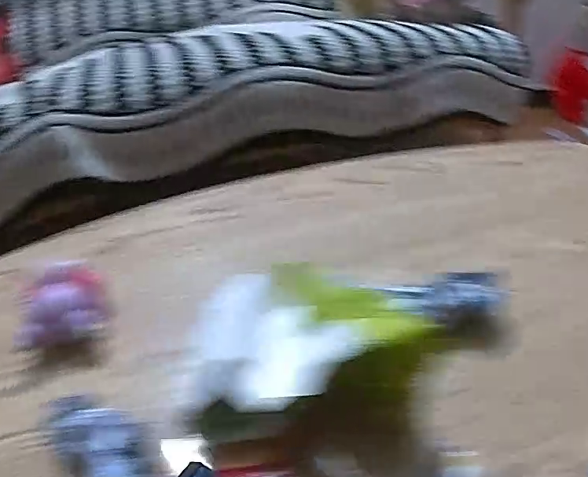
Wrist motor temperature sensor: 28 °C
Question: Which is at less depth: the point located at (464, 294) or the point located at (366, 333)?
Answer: the point located at (366, 333)

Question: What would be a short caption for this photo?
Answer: Blurry view of a cluttered tabletop

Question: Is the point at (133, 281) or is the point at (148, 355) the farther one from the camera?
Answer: the point at (133, 281)

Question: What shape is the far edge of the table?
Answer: The far edge of the table is curved.

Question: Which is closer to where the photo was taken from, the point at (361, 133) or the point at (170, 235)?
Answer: the point at (170, 235)

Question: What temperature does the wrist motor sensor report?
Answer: 28 °C

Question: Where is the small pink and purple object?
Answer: It is on the table, to the left of the white and yellow-green items.

